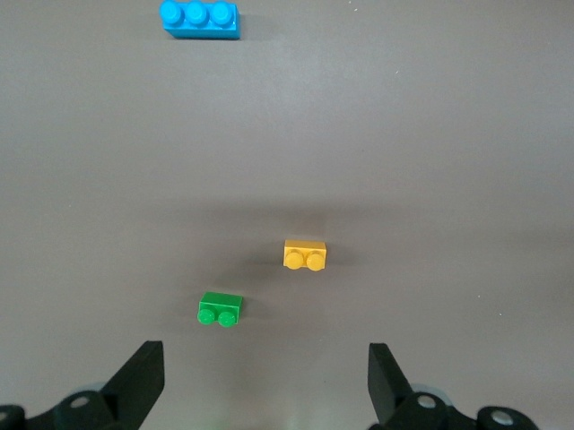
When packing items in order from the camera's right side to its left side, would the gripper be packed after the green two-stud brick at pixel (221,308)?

No.

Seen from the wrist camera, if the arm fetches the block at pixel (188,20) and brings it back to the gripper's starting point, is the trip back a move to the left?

No.

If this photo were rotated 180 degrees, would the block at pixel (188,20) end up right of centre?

Yes.

